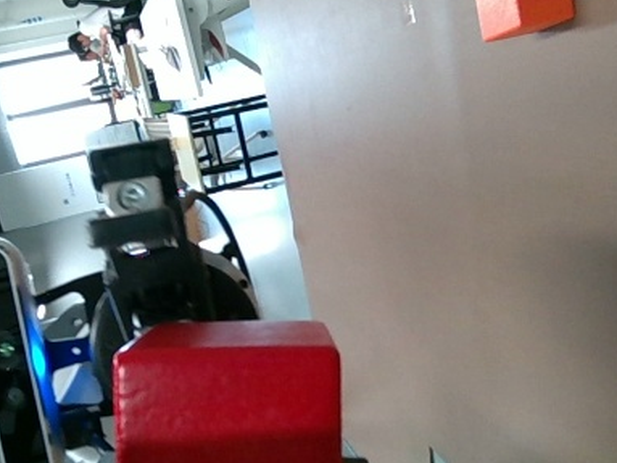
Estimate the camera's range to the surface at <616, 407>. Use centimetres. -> 53.5 centimetres or so.
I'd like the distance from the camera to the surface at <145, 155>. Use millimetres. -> I'd say 236 millimetres.
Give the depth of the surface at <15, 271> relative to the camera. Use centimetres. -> About 27.5 centimetres.
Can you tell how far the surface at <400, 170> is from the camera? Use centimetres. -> Maybe 83.0 centimetres.
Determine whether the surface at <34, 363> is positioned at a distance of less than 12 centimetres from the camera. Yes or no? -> no
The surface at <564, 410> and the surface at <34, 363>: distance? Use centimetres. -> It's about 51.7 centimetres.
